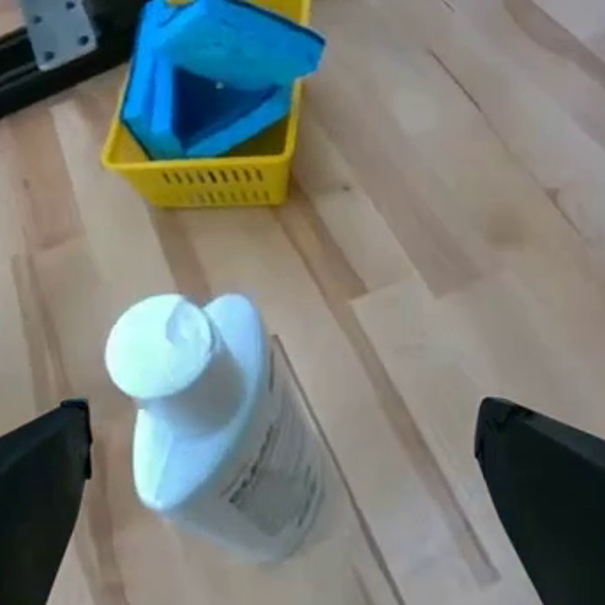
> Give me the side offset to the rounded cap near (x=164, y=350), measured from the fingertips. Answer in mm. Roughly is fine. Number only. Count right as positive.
-26
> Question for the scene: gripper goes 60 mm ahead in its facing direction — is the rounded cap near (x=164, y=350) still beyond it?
nope
